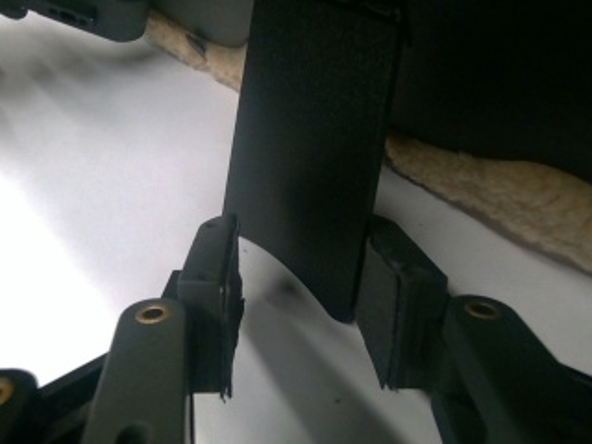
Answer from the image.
Checking the black strap at pixel (309, 147) against the spot at pixel (50, 263), the farther from the camera turns out to be the spot at pixel (50, 263).
The camera sees the fleece at pixel (515, 198) at a depth of 4.3 in.
The spot at pixel (145, 250) has a depth from the camera of 4.9 in.
Of the spot at pixel (300, 102) and the spot at pixel (552, 272), the lower depth value goes to the spot at pixel (300, 102).
